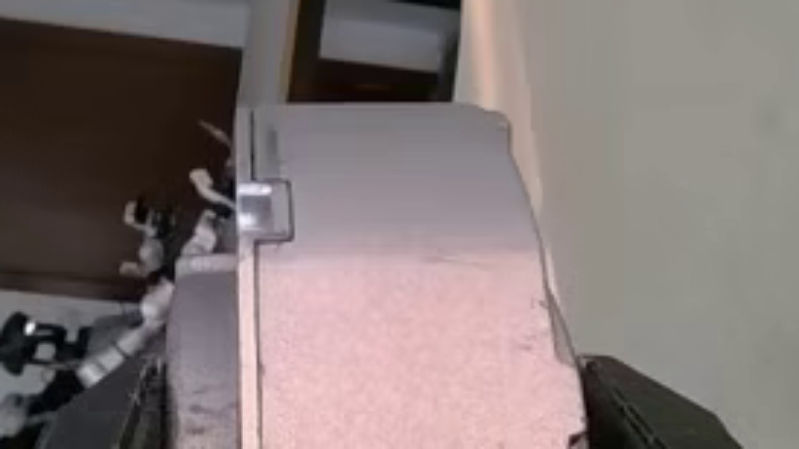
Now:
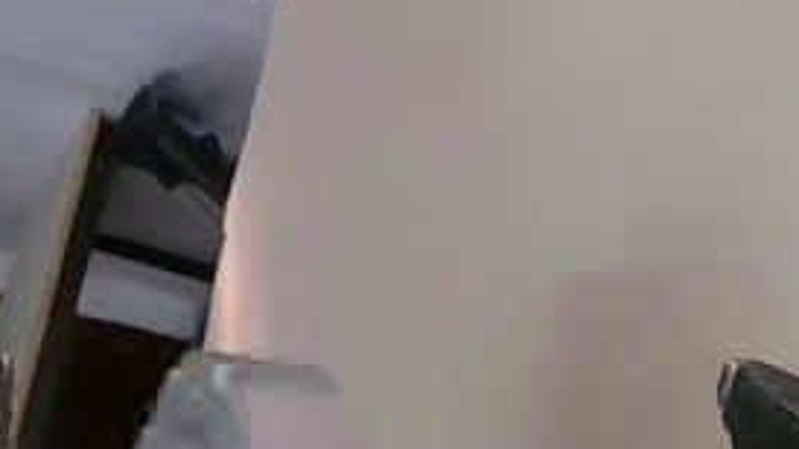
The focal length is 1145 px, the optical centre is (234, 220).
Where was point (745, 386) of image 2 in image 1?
on the gripper
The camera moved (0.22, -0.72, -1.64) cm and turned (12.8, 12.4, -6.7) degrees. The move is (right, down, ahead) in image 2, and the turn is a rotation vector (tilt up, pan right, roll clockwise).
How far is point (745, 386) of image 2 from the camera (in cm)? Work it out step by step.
Same point in image 1: it moves with the camera, so can't triangulate
Depth by eye ≈ 10.0 cm
